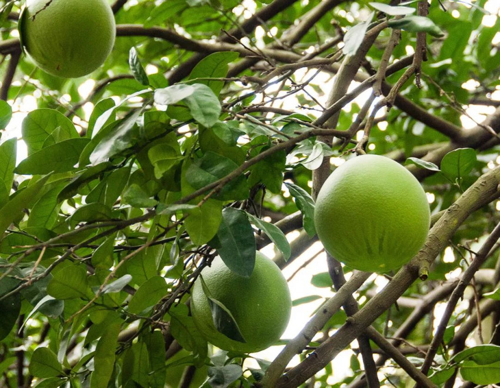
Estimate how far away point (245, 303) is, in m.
3.447
